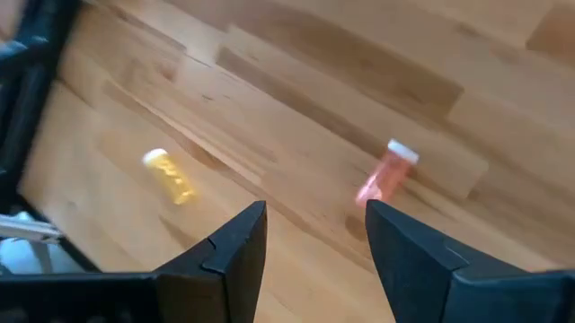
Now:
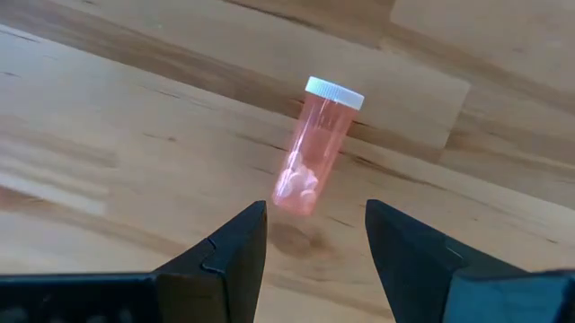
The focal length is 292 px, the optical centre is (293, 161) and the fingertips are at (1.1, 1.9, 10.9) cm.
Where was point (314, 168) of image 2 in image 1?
[381, 189]
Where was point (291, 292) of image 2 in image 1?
[350, 261]
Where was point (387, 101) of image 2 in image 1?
[436, 163]
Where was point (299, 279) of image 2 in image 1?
[357, 254]
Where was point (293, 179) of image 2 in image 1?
[368, 192]
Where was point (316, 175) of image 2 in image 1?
[381, 193]
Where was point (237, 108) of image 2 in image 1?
[348, 146]
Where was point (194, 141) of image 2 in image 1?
[319, 158]
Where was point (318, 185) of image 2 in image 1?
[381, 198]
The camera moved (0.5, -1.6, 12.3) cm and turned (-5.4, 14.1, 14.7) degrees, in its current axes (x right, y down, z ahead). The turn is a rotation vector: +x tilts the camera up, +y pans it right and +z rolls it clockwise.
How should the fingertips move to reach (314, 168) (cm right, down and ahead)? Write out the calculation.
In image 1: (381, 189)
Lens distortion: small
Corrected for the turn = (381, 189) rotated by (5.4, -14.1, -14.7) degrees = (308, 148)
Disparity in y = 148 − 168 = -20 px
Pixels from centre = 148 − 161 = -13 px
Depth = (focal length × move down − pixels from centre × move ahead) ÷ disparity = (292 × (-1.6) − (-13) × 12.3) ÷ (-20) = (-467.2 − (-159.9)) ÷ (-20) = -307.3 ÷ (-20) = 15.4 cm
Right of the camera = (x − centre x) × depth ÷ focal length = (314 − 293) × 15.4 ÷ 292 = 1.1 cm
Down from the camera = (y − centre y) × depth ÷ focal length = (168 − 161) × 15.4 ÷ 292 = 0.4 cm
Offset = (right, down, depth) − fingertips = (1.1, 0.4, 15.4) − (1.1, 1.9, 10.9) = (0.0, -1.5, 4.5) cm
Would the fingertips close on that exact spot? no
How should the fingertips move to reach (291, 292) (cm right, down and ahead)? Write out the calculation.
In image 1: (350, 261)
Lens distortion: small
Corrected for the turn = (350, 261) rotated by (5.4, -14.1, -14.7) degrees = (296, 221)
Disparity in y = 221 − 292 = -71 px
Pixels from centre = 221 − 161 = 60 px
Depth = (focal length × move down − pixels from centre × move ahead) ÷ disparity = (292 × (-1.6) − 60 × 12.3) ÷ (-71) = (-467.2 − 738) ÷ (-71) = -1205.2 ÷ (-71) = 17.0 cm
Right of the camera = (x − centre x) × depth ÷ focal length = (291 − 293) × 17.0 ÷ 292 = -0.1 cm
Down from the camera = (y − centre y) × depth ÷ focal length = (292 − 161) × 17.0 ÷ 292 = 7.6 cm
Offset = (right, down, depth) − fingertips = (-0.1, 7.6, 17.0) − (1.1, 1.9, 10.9) = (-1.2, 5.7, 6.1) cm
Would the fingertips close on that exact spot? no
